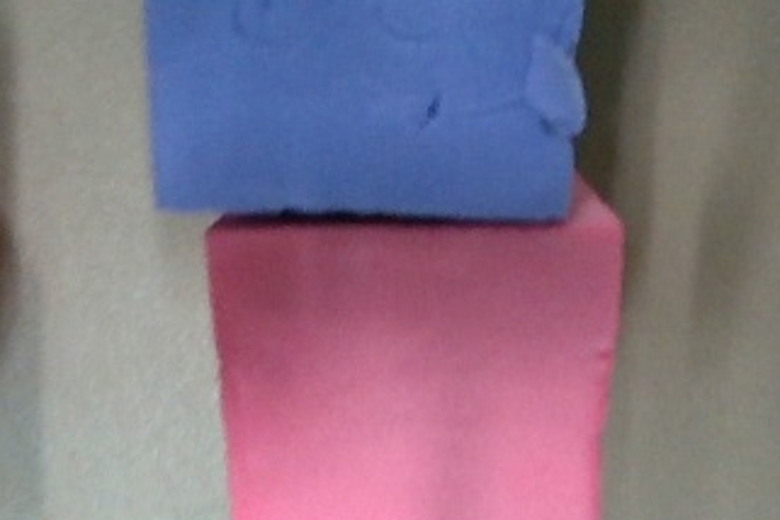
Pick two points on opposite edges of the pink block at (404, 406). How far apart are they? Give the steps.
Physical span ~ 5.6 cm
Edge pixels: (225, 423), (608, 388)
Span in pixels = sqrt((608 - 225)**2 + (423 - 388)**2) = 385 px
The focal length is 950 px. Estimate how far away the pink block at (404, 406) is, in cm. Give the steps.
Distance = focal length * physical span / span in pixels = 950 * 5.6 / 385 = 13.8 cm
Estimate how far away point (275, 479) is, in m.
0.14
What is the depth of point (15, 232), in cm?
19.1
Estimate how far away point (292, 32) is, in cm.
12.3
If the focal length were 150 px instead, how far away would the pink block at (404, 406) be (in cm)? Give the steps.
Distance = focal length * physical span / span in pixels = 150 * 5.6 / 385 = 2.2 cm
